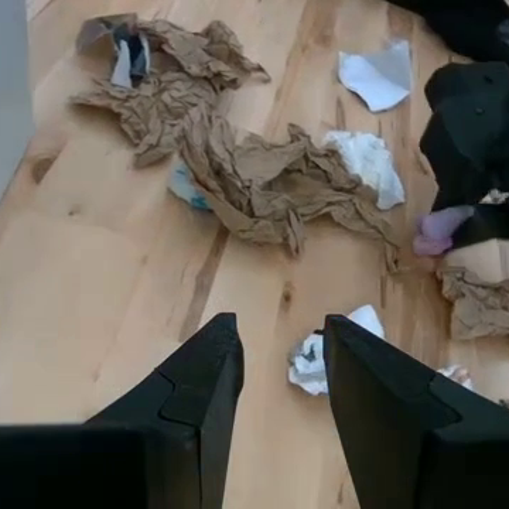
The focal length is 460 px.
Prompt: Measure the sideways offset of the smaller brown scrap at (x=495, y=306) from the jaws. Answer in cm. No need to be exact. Answer in JSON. Positive means right.
Response: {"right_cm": 18}

Prompt: Please tell me the depth of the smaller brown scrap at (x=495, y=306) as seen from the camera. Answer in cm. No need to be exact. Answer in JSON.
Response: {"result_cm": 34}

